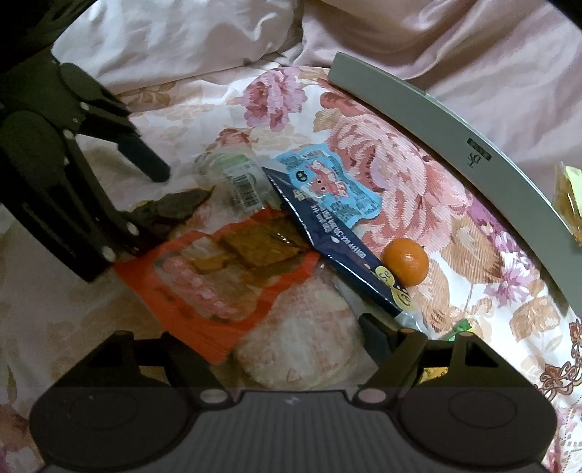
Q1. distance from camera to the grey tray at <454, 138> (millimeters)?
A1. about 173 millimeters

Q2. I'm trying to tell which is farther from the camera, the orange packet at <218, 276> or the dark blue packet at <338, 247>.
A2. the dark blue packet

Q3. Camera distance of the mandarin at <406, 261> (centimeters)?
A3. about 17.2 centimeters

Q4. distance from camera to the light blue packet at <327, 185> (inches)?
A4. about 8.2 inches

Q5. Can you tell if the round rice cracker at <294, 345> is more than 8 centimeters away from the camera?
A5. yes

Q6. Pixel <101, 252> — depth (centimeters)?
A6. about 8.8 centimeters

